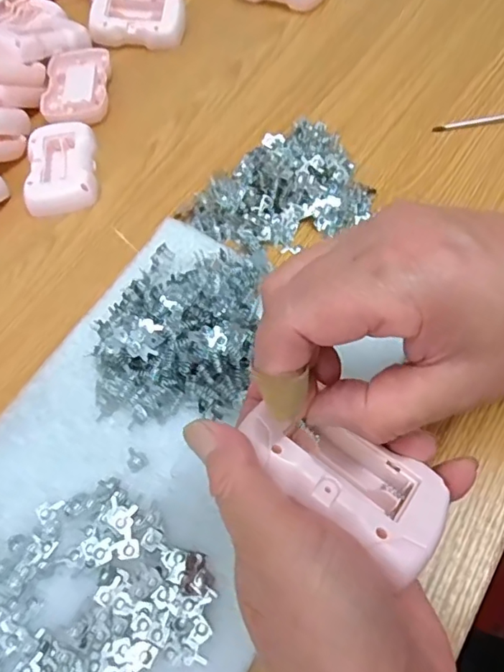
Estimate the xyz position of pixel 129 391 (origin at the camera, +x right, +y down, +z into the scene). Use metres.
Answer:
(-0.069, 0.031, 0.296)

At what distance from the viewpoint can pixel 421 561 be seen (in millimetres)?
187

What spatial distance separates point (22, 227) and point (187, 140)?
14.6cm

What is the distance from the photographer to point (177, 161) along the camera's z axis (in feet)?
1.36

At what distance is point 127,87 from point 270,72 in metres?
0.13

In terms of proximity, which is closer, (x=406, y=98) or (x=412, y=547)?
(x=412, y=547)

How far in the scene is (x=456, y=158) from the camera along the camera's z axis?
1.291 feet

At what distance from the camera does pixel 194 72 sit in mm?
473

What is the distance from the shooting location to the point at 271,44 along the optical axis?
1.623 ft

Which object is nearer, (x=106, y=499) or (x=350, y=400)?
(x=350, y=400)

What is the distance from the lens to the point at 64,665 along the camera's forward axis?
240mm

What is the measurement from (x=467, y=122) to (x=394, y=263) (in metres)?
0.32

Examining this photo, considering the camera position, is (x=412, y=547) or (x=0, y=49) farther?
(x=0, y=49)

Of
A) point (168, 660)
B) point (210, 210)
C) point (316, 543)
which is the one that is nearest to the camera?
point (316, 543)

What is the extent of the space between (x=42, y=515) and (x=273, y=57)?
1.406 ft

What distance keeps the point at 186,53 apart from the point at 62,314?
29.2 centimetres

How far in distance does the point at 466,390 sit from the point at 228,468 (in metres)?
0.09

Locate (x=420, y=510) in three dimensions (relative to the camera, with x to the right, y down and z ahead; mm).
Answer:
(64, 67, 201)

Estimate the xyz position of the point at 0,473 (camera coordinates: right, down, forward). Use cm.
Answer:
(-13.9, 7.6, 29.1)

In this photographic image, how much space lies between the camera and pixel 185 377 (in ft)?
0.96

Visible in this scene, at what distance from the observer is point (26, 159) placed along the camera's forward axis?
1.389 ft

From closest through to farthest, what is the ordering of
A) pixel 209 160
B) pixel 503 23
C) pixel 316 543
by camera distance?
1. pixel 316 543
2. pixel 209 160
3. pixel 503 23

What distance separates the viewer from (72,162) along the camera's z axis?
1.342ft
